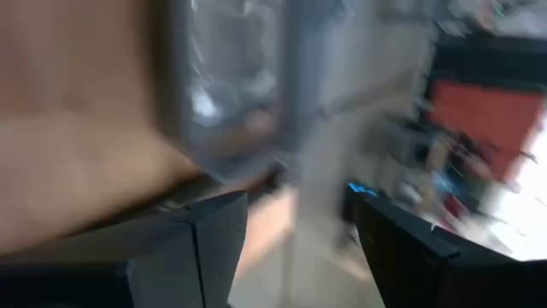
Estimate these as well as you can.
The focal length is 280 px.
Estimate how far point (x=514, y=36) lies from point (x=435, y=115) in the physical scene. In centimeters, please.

88.0 centimeters.

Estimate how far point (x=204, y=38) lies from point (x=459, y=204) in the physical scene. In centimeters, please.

313.2 centimeters.

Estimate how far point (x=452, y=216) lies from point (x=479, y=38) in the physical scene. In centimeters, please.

169.2 centimeters.

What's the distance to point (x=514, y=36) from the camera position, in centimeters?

236.3 centimeters.

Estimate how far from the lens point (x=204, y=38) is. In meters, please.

0.220 meters.

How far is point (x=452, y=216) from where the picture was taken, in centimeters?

272.9 centimeters.

